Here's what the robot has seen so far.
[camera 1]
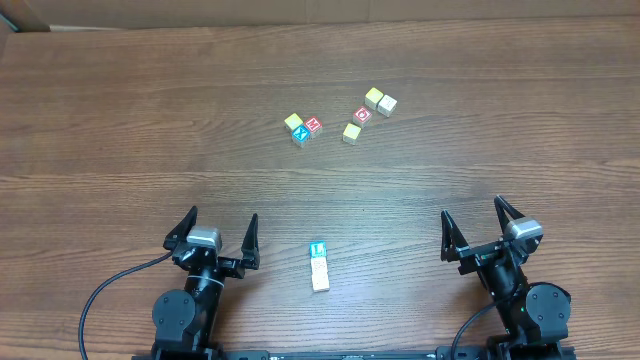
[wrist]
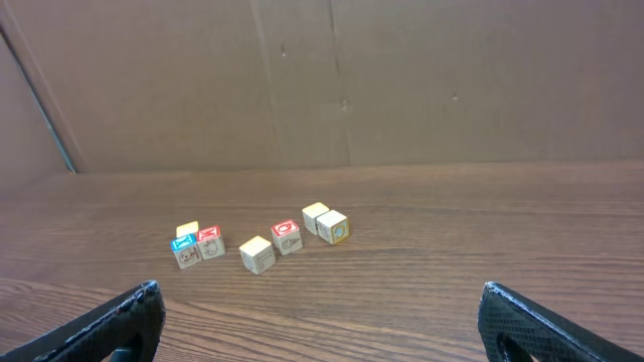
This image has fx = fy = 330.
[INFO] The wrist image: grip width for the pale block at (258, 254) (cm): 4.2
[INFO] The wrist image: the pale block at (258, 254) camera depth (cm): 38.9
